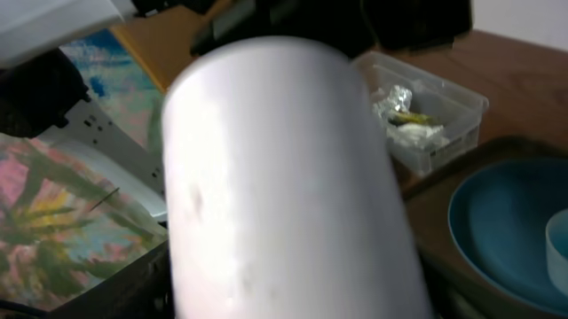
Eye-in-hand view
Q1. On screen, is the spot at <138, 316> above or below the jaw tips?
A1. below

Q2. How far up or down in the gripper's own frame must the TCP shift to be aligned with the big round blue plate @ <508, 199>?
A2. 14.6 cm down

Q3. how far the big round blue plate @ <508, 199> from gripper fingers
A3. 43.7 cm

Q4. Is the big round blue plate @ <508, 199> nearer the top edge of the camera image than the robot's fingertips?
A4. yes

